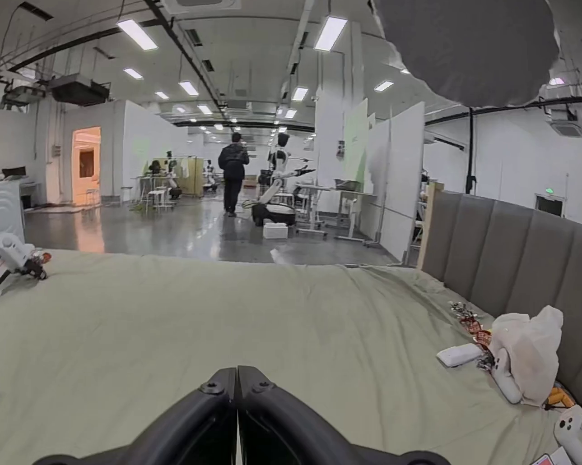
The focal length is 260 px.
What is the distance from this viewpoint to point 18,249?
471mm

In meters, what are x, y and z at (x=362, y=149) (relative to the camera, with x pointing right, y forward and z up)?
(1.083, 3.661, 1.224)

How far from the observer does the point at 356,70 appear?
539.9 centimetres

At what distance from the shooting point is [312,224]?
3.88 metres

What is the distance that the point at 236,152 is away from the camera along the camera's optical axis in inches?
168.06

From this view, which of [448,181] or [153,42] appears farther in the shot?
[448,181]

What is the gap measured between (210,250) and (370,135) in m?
3.07

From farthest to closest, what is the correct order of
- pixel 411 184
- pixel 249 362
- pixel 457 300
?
pixel 411 184, pixel 457 300, pixel 249 362

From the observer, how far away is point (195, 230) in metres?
3.67

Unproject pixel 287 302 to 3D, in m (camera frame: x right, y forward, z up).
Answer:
(-0.005, 0.663, -0.185)

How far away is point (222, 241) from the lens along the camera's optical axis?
10.434 ft

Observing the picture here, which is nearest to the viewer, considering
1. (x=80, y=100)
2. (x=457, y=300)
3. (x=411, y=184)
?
(x=457, y=300)

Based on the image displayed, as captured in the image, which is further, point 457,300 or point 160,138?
point 160,138

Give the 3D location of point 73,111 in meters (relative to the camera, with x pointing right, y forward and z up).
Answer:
(-5.849, 4.942, 3.710)

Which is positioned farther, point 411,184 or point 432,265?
point 411,184

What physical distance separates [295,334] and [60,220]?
5523mm

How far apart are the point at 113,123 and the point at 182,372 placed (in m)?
7.39

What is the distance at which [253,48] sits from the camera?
18.902ft

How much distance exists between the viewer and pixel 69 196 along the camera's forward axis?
519.5 centimetres

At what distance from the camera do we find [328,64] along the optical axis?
17.673ft

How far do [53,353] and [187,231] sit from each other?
3.47 m

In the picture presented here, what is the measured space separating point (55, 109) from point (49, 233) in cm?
467.9

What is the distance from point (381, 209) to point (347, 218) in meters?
1.58
